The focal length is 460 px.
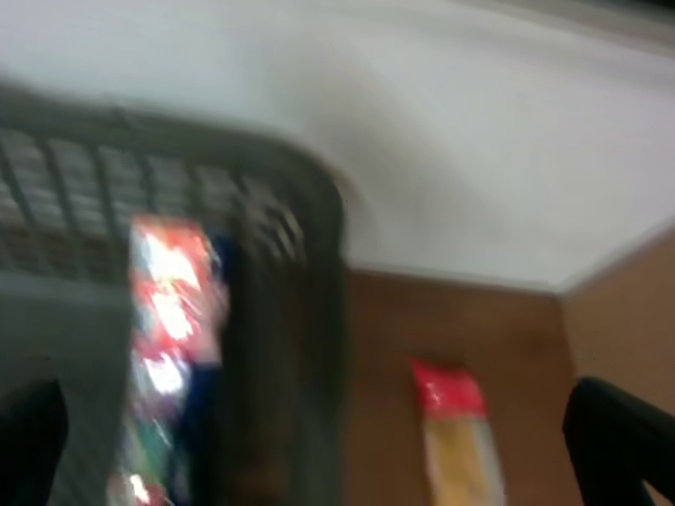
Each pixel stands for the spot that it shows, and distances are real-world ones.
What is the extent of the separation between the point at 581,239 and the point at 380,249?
25.5 centimetres

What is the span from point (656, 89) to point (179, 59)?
388 millimetres

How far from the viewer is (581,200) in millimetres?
516

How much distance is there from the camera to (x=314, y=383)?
0.258 metres

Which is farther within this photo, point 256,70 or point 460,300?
point 460,300

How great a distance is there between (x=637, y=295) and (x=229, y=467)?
1.700ft

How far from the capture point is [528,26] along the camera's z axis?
0.335 metres

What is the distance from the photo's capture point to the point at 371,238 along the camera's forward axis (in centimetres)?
57.6

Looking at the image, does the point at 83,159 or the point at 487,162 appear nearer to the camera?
the point at 83,159

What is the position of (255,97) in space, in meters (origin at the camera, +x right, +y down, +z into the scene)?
(-0.068, -0.129, 0.374)

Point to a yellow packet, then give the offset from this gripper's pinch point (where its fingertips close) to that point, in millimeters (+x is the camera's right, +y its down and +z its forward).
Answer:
(459, 442), offset (140, 178, 422)

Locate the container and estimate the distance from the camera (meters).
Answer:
(14, 155), 0.306 meters

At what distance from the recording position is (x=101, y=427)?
1.415ft

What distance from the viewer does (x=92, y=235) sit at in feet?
1.327

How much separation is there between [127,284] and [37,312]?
0.092m

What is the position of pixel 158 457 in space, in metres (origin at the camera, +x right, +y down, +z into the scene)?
(-0.147, 0.167, 0.366)

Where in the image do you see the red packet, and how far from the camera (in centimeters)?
(170, 346), 36.3 centimeters

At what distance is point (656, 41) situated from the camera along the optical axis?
1.173ft

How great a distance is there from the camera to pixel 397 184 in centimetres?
48.3

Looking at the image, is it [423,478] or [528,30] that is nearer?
[528,30]
